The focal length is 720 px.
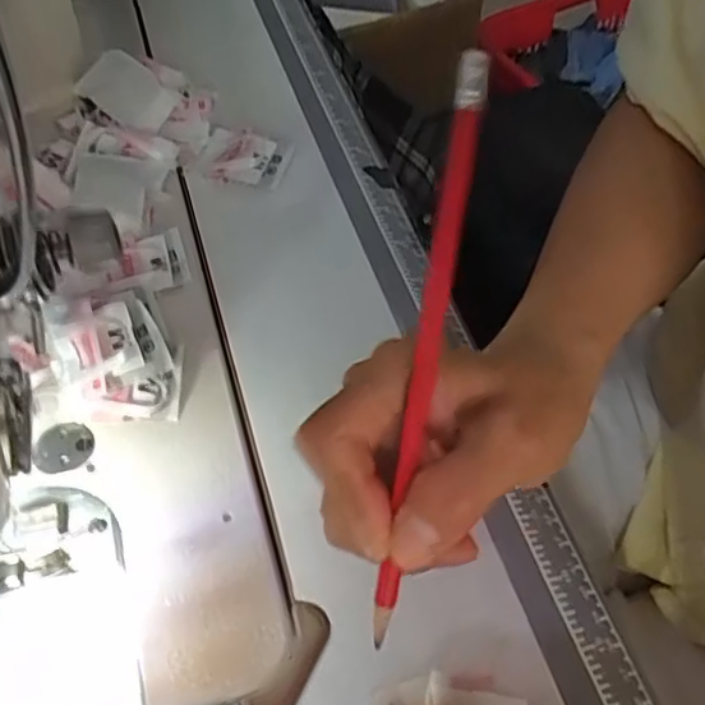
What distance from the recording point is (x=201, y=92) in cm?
41.2

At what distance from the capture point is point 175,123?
1.310 feet

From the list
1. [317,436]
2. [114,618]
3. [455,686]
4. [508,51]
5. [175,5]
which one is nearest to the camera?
[317,436]

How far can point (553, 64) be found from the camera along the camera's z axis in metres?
1.180

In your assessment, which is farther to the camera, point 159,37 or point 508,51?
point 508,51

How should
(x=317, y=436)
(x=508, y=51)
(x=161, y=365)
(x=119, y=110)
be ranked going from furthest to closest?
(x=508, y=51)
(x=119, y=110)
(x=161, y=365)
(x=317, y=436)

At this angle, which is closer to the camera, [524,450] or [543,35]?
[524,450]

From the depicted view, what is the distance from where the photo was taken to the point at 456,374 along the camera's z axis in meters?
0.231

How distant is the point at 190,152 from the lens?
1.309 ft

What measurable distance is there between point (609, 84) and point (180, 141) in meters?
0.998

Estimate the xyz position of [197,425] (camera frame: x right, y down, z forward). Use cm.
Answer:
(-6.6, 3.1, 30.5)

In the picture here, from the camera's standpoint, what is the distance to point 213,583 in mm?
268

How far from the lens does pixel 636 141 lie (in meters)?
0.338

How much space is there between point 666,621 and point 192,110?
385mm

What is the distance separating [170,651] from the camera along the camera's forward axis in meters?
0.253

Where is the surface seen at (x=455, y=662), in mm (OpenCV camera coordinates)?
(36, 108, 250)

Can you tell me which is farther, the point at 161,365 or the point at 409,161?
the point at 409,161

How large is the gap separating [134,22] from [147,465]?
31.8cm

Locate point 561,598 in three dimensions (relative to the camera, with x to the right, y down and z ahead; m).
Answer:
(0.077, 0.091, 0.265)

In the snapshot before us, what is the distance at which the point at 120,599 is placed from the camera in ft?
0.867

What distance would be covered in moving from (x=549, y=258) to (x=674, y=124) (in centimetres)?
8.2

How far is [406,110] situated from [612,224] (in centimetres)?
28.4

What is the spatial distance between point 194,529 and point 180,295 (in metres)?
0.118
